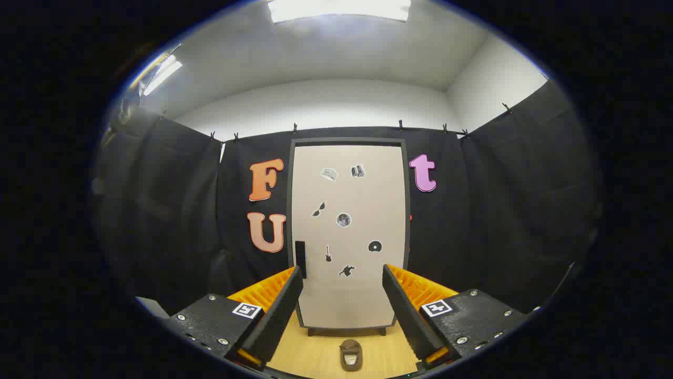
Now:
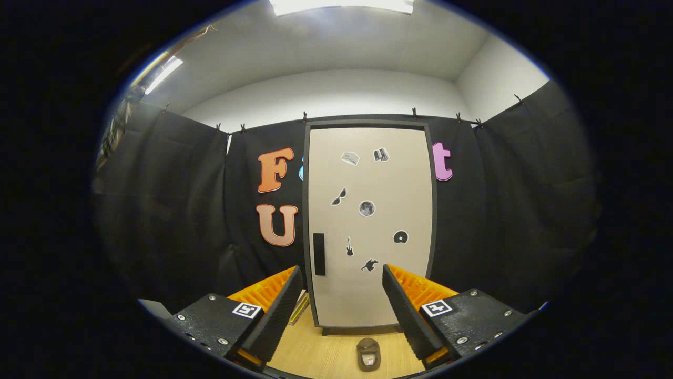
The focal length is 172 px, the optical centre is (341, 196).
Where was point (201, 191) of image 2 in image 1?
[195, 197]
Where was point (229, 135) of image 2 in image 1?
[223, 143]
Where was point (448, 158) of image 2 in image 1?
[432, 169]
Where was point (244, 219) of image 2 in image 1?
[235, 225]
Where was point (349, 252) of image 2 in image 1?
[328, 259]
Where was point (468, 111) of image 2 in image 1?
[457, 121]
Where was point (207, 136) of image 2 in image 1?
[202, 144]
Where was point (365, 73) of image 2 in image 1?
[357, 83]
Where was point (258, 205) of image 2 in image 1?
[249, 212]
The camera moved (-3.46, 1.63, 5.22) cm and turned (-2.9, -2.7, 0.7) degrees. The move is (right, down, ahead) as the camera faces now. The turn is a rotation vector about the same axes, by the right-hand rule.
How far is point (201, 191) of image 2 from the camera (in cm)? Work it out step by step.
Same point in image 1: (195, 197)
Lens distortion: too large to triangulate
Depth by eye ≈ 85.5 cm
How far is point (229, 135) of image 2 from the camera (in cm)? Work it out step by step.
Same point in image 1: (223, 143)
Lens distortion: too large to triangulate
Depth by eye ≈ 115.4 cm
